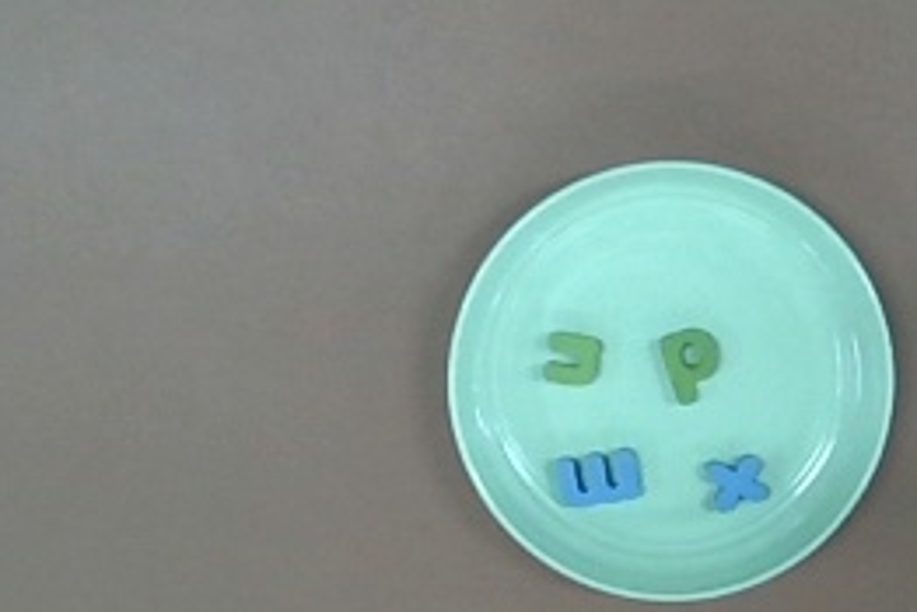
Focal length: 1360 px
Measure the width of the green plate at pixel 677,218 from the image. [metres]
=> ~0.202 metres
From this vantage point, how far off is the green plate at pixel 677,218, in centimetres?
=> ~62.4 centimetres
